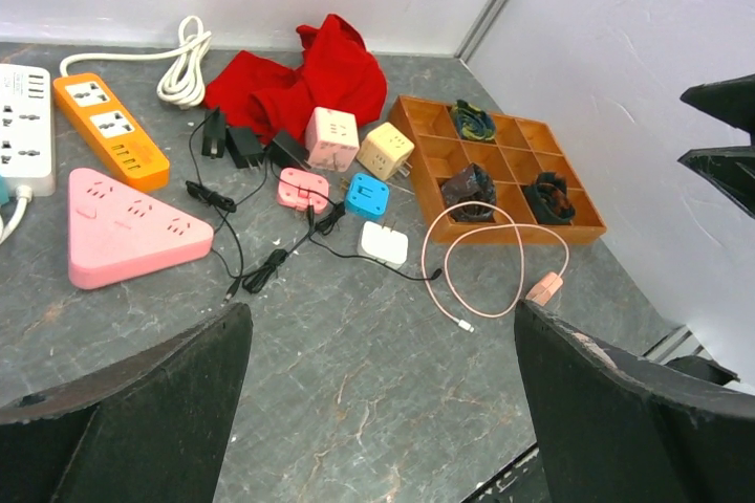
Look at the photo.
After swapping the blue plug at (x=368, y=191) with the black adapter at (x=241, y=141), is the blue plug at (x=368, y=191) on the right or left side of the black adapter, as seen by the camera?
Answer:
left
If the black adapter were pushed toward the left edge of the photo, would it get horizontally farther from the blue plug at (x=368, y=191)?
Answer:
yes
